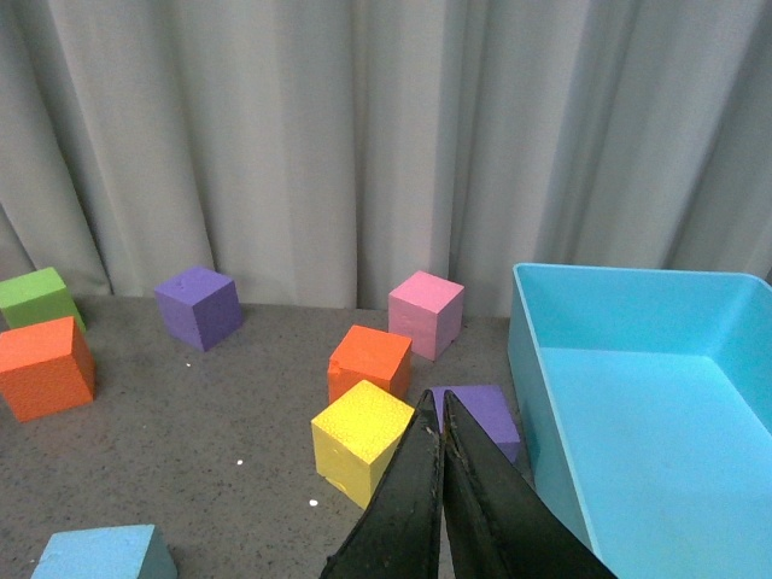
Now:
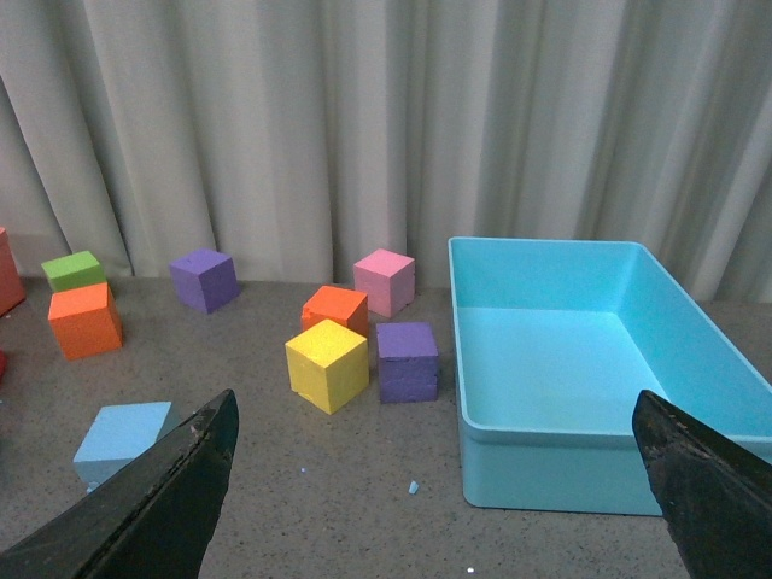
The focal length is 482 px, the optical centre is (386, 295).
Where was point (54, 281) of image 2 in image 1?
[8, 312]
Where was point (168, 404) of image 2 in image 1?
[149, 528]
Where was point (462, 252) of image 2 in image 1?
[531, 282]
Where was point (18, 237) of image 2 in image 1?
out of view
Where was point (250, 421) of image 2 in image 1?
[263, 525]
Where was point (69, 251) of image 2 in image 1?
[30, 264]
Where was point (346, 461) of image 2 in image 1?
out of view
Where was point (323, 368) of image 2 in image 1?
[367, 464]
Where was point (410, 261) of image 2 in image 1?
[459, 289]
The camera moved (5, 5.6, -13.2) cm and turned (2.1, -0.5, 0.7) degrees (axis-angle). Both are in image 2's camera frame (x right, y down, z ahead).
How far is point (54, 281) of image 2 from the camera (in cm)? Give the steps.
Match in image 1: (8, 312)
Lens distortion: small
With the camera's turn undone = (8, 312) rotated by (-2.1, 0.5, -0.7) degrees = (14, 334)
Parallax in y = 334 - 281 = 53 px
Pixels from centre = 334 - 295 = 39 px
Depth = (focal length * move down - pixels from centre * move ahead) / parallax = (482 * 5.6 - 39 * (-13.2)) / 53 = (2699.2 - (-514.8)) / 53 = 3214 / 53 = 60.6 cm
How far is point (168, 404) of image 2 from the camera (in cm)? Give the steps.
Match in image 1: (149, 528)
Lens distortion: small
With the camera's turn undone = (149, 528) rotated by (-2.1, 0.5, -0.7) degrees = (153, 552)
Parallax in y = 552 - 404 = 148 px
Pixels from centre = 552 - 295 = 257 px
Depth = (focal length * move down - pixels from centre * move ahead) / parallax = (482 * 5.6 - 257 * (-13.2)) / 148 = (2699.2 - (-3392.4)) / 148 = 6091.6 / 148 = 41.2 cm
